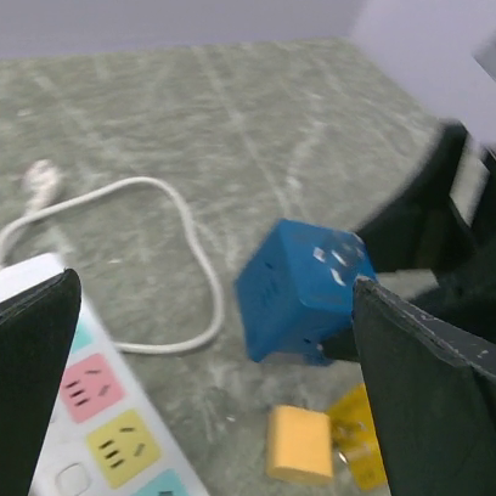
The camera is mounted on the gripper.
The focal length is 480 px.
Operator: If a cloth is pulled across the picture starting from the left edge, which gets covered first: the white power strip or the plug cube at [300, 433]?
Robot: the white power strip
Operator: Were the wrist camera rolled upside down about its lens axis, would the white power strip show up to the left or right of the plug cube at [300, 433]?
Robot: right
